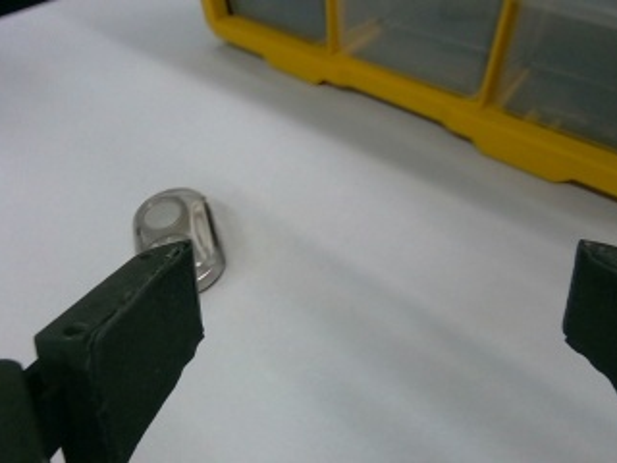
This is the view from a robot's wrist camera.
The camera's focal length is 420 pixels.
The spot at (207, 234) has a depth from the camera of 224 mm.
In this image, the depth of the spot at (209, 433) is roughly 170 mm.
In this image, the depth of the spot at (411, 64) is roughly 273 mm.
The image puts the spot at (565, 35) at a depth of 198 mm.
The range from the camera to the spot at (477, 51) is 236 mm.
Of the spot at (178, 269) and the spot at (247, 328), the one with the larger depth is the spot at (247, 328).
